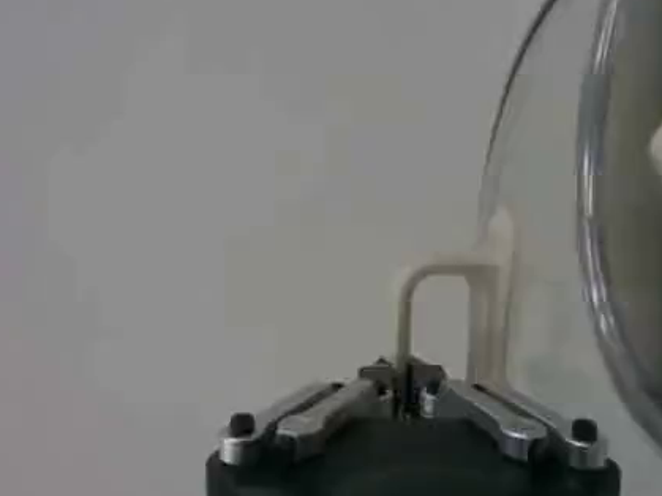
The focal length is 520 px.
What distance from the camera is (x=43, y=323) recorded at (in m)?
0.558

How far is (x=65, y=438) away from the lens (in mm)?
574

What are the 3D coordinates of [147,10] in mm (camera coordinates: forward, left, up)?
(496, 170, 222)

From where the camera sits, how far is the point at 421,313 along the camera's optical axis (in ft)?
1.711

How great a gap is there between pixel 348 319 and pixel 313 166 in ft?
0.519

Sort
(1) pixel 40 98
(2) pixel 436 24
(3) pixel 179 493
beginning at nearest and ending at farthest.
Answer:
(2) pixel 436 24, (1) pixel 40 98, (3) pixel 179 493

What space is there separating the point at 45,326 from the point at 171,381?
140 mm

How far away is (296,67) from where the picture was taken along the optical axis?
19.31 inches

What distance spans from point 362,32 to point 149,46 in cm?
20.2

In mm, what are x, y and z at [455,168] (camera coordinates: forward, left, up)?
(495, -122, 77)

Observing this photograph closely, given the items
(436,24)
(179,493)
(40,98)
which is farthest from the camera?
(179,493)

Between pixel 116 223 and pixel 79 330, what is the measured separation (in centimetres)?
12.0

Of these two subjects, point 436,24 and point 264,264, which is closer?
point 436,24

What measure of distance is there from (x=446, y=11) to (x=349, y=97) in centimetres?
11.7

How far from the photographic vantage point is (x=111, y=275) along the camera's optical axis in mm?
544

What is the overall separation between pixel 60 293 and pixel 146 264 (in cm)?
9.4

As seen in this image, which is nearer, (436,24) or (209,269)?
(436,24)

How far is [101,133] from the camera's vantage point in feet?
1.708

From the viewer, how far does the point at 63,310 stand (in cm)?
55.4

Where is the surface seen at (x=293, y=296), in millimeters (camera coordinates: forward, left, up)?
(534, 37, -49)

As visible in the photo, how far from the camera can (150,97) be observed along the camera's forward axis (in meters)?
0.510

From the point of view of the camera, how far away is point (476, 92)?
48.0cm

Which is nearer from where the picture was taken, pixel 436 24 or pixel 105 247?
pixel 436 24
